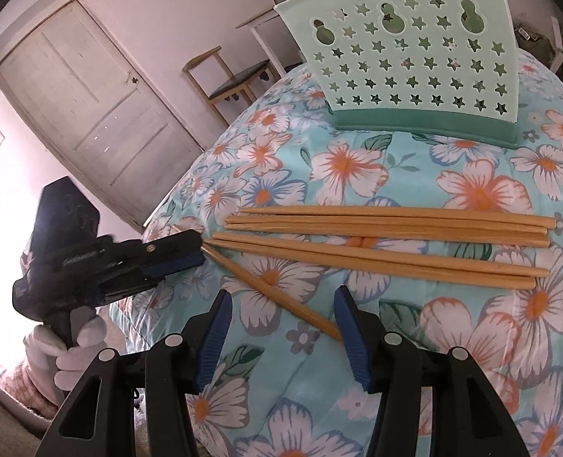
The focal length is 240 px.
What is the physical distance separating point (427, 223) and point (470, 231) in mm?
27

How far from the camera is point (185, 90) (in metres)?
1.454

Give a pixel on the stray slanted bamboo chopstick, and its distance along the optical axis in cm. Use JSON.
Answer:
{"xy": [274, 293], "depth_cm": 14.0}

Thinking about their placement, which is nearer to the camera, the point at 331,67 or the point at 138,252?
the point at 138,252

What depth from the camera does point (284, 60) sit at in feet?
5.952

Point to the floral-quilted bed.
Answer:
(479,340)

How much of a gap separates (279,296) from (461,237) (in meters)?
0.110

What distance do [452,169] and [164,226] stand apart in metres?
0.298

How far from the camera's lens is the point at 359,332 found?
77mm

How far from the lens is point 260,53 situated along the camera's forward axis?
1.668 metres

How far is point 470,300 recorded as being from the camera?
8.5 centimetres

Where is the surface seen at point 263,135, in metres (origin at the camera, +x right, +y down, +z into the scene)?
(-0.021, -0.109, 0.268)

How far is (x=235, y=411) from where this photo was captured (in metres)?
0.104

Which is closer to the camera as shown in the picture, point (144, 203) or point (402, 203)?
point (402, 203)

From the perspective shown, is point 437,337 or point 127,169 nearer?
point 437,337

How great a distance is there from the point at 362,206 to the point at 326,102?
17.7cm

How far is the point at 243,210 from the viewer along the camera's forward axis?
206 mm

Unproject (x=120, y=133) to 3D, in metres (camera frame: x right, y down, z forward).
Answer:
(-1.165, -0.698, 1.363)

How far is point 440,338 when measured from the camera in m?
0.083
